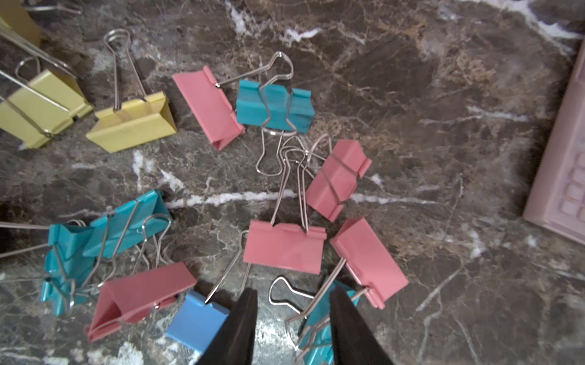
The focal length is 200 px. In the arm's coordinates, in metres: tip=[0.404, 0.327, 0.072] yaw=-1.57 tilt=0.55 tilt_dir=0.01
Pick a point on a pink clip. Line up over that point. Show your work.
Pink clip: pixel (285, 248)
Going straight down, the gripper lands at: (291, 272)
Offset right in the picture ≈ -0.004 m
Offset up in the picture ≈ 0.014 m
Picture right, in the arm's axes = (cos(yaw), sin(yaw)) = (cos(-1.57), sin(-1.57)) = (0.001, -1.000)
Picture up, in the arm's axes = (-sin(yaw), cos(yaw)) = (1.000, 0.001)
Move = offset right × picture right + offset up × picture up = -0.004 × (0.001, -1.000) + 0.014 × (1.000, 0.001) = (0.014, 0.004) m
Goal = tip + move = (0.404, 0.327) + (0.014, 0.004) = (0.418, 0.331) m
Length of the move = √(0.014² + 0.004²) = 0.015 m
Already lined up (within 0.02 m)? 0.015 < 0.02, so yes
